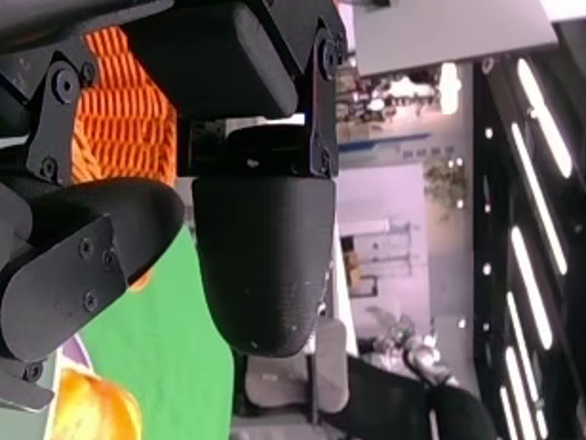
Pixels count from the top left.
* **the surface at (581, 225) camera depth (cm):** 500.1
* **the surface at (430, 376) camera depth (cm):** 224.0
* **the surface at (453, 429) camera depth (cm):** 208.2
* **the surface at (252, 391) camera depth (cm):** 191.3
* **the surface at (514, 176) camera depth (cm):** 508.0
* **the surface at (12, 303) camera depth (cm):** 9.3
